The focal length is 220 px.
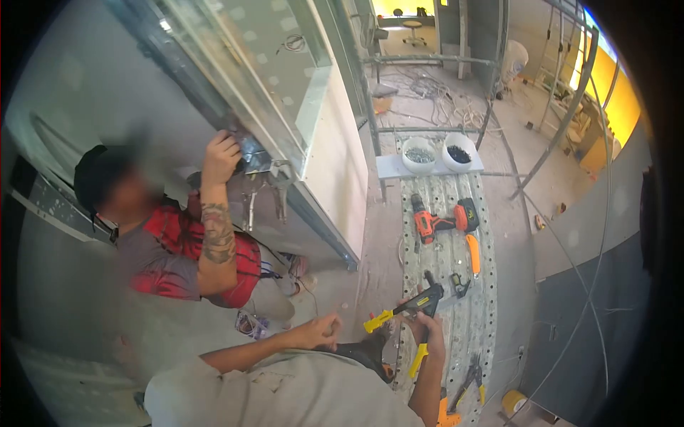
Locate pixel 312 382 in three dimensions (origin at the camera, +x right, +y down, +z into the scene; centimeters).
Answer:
(-1.6, 26.5, 28.7)

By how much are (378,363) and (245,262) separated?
0.639m

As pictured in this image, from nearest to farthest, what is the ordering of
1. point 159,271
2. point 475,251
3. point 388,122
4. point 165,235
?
point 159,271, point 165,235, point 475,251, point 388,122

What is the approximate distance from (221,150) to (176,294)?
16.02 inches

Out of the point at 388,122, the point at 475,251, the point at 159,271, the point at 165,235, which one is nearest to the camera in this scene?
the point at 159,271

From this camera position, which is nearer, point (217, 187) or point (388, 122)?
point (217, 187)

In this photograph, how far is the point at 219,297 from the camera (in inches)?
28.81

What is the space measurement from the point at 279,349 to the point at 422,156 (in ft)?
2.803

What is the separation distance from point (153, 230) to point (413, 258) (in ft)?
2.836

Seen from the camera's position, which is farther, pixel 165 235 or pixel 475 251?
pixel 475 251

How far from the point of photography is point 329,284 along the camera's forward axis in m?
1.556

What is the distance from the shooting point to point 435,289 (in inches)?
17.87

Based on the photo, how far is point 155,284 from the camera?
42.2cm

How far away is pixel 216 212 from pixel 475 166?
946 mm

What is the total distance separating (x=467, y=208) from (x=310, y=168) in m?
0.566

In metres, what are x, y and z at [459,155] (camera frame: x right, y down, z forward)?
(0.579, -0.277, 0.765)

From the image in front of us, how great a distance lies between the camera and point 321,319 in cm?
51.4

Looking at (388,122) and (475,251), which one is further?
(388,122)

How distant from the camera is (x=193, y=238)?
663 mm

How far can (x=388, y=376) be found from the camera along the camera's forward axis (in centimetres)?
61.5

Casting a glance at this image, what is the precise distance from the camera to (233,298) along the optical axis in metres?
0.760

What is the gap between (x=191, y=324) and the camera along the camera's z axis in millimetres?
1683

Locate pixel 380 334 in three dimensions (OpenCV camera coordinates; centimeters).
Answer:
(37.1, 72.6, 122.1)
